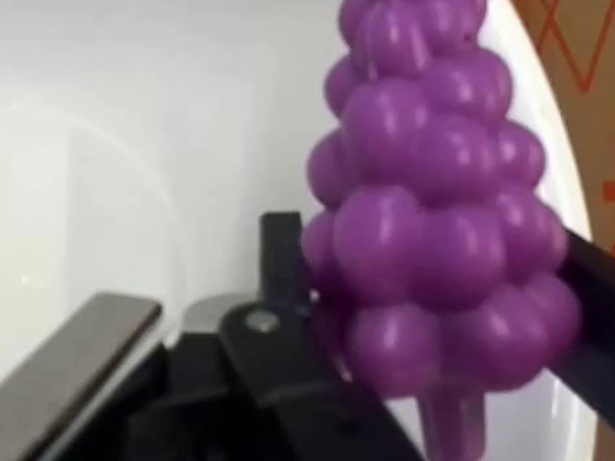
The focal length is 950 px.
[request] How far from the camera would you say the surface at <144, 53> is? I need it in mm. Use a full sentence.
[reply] Looking through the camera, the surface at <144, 53> is about 240 mm away.
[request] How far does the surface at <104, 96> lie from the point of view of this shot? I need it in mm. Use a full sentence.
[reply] The distance between the lens and the surface at <104, 96> is 236 mm.
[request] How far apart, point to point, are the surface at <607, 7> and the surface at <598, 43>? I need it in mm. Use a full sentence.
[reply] In the real scene, the surface at <607, 7> and the surface at <598, 43> are separated by 12 mm, point to point.
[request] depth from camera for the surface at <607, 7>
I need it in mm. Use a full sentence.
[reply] Seen from the camera, the surface at <607, 7> lies at a depth of 324 mm.
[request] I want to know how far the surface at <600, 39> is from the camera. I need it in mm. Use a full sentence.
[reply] As far as I can tell, the surface at <600, 39> is 328 mm from the camera.
